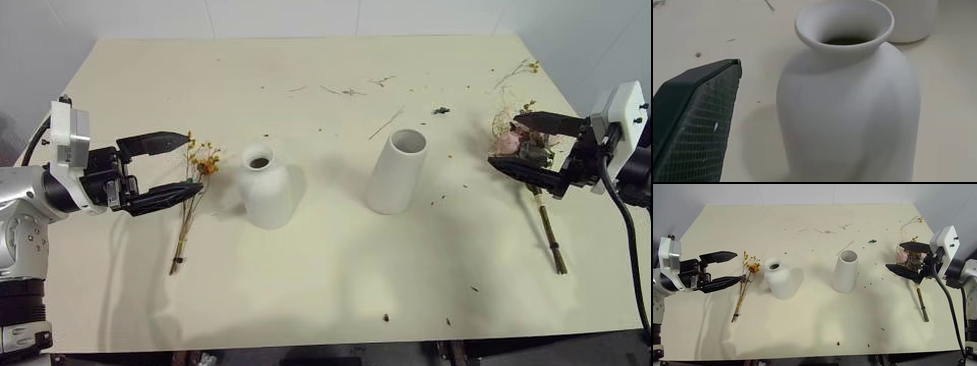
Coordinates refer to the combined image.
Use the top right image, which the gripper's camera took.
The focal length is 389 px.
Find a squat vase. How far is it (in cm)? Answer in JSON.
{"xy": [847, 137], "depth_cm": 17.3}
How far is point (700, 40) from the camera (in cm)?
39.2
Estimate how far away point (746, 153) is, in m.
0.27
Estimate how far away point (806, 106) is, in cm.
17.3
